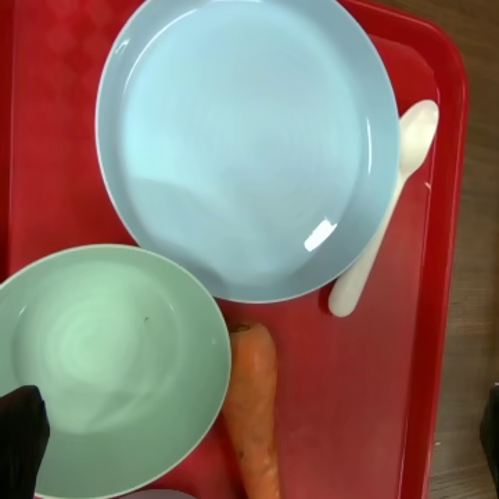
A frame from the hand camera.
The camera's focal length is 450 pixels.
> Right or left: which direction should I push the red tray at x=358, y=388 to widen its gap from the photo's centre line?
right
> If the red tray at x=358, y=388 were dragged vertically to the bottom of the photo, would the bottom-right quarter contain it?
yes
